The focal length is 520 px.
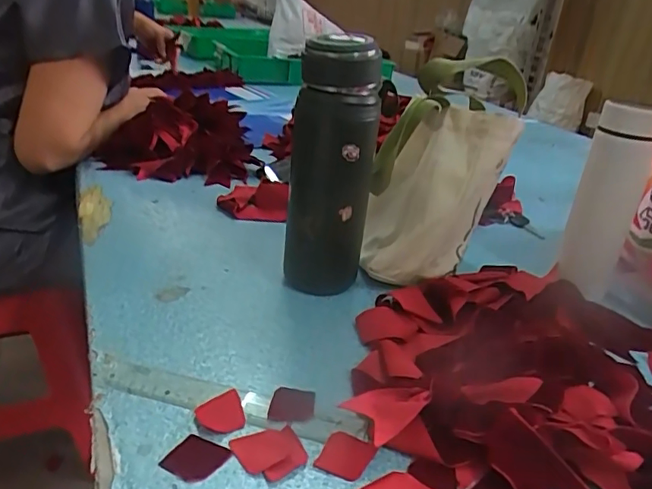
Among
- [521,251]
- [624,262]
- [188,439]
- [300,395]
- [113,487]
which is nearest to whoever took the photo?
[113,487]

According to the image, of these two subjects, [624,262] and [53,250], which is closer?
[624,262]

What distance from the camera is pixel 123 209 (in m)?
0.711

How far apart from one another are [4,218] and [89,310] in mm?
453

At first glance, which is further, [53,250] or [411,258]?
[53,250]

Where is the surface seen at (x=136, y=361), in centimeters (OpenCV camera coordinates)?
(-15.6, 9.7, 43.1)

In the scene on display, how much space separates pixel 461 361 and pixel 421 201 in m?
0.182

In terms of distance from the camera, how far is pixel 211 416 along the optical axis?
386mm

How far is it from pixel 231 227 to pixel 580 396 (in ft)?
1.498

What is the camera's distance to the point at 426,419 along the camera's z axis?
0.375 m

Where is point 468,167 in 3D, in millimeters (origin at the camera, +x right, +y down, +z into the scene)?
(137, -74, 503)

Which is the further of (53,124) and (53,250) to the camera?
(53,250)

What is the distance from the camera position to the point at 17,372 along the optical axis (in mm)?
1442

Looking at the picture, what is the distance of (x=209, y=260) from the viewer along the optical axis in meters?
0.599

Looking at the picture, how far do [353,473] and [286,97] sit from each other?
1.230 m

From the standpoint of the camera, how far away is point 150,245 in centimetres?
63.2

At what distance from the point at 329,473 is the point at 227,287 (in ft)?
0.831

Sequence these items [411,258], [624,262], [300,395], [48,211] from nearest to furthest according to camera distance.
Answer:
[300,395] < [411,258] < [624,262] < [48,211]

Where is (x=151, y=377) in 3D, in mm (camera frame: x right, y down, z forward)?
(-140, 106, 419)

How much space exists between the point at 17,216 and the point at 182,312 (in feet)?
1.632

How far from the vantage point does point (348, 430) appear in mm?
387

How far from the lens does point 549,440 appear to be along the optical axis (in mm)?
357

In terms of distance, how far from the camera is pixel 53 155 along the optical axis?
2.583 feet
